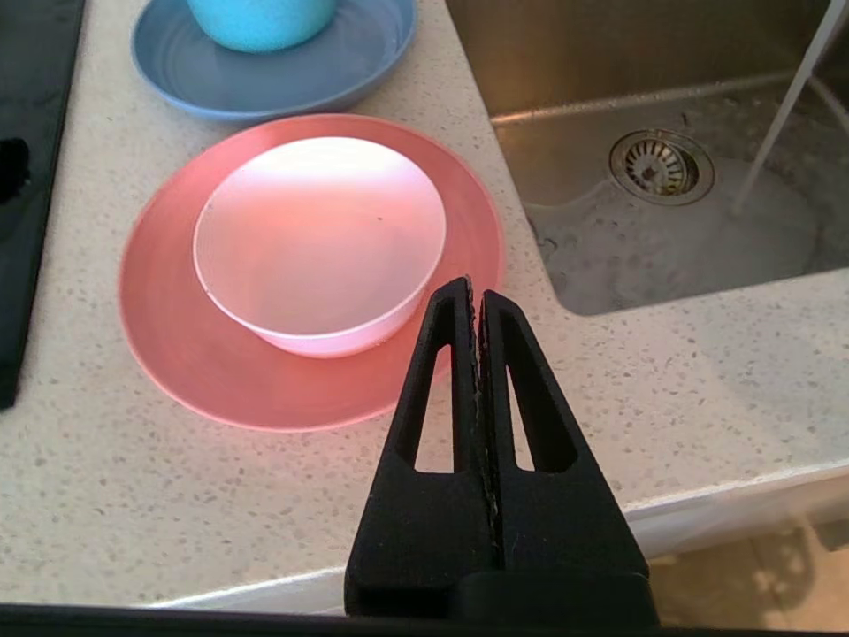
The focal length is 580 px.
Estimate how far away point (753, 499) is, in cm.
29.1
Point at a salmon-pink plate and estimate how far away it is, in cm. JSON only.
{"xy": [260, 387], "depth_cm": 28.4}
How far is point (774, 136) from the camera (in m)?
0.68
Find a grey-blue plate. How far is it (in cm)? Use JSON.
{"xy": [233, 87], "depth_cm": 40.2}
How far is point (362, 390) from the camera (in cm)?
28.3
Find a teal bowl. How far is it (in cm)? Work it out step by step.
Position in the image: (248, 25)
Opposite edges: (201, 26), (324, 26)
Apparent size = 324 − 201 = 123 px
Actual size ≈ 8.4 cm
Distance = focal length × actual size ÷ apparent size = 580 × 8.4 ÷ 123 = 39.6 cm
